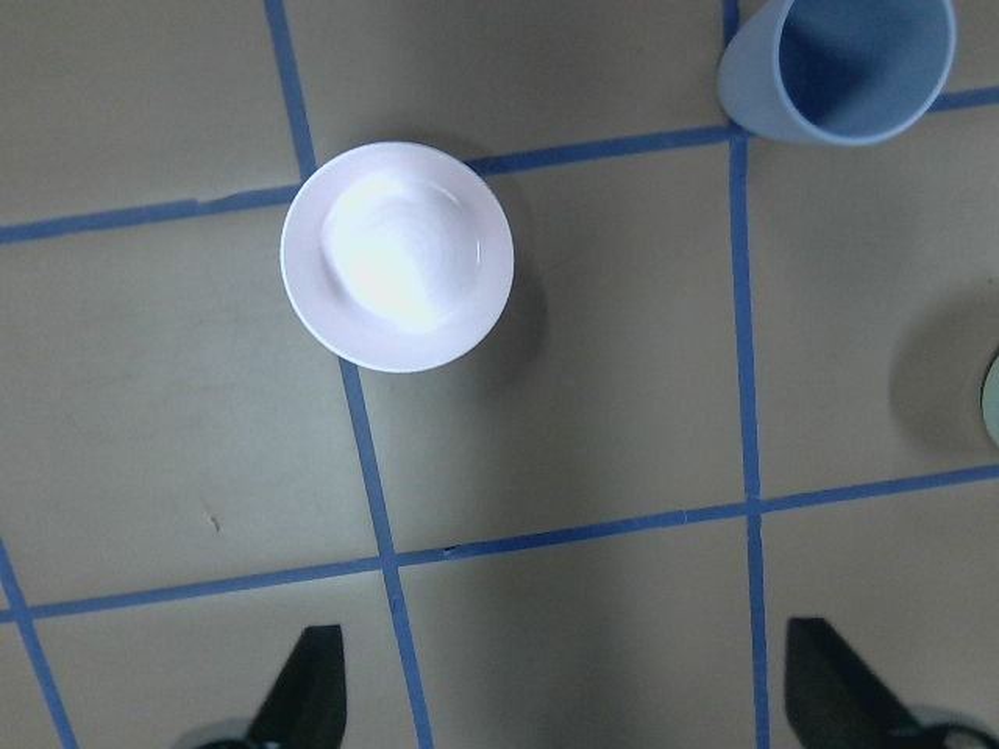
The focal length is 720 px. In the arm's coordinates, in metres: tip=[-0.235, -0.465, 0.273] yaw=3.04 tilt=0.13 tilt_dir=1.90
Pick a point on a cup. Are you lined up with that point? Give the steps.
Cup: pixel (817, 70)
Going straight down, the gripper lands at: (501, 366)
Offset right in the image: about 0.175 m
Offset up in the image: about 0.162 m
Image right, in the arm's axes = (cos(yaw), sin(yaw)) = (cos(3.04), sin(3.04)) = (-0.995, 0.101)
Image up, in the arm's axes = (-sin(yaw), cos(yaw)) = (-0.101, -0.995)
Move = offset right * image right + offset up * image up = 0.175 * (-0.995, 0.101) + 0.162 * (-0.101, -0.995) = (-0.190, -0.144) m
New position = tip + move = (-0.235, -0.465) + (-0.190, -0.144) = (-0.425, -0.609) m
Distance to move = sqrt((-0.190)^2 + (-0.144)^2) = 0.238 m
Lined up (within 0.02 m)? 0.238 >= 0.02, so no
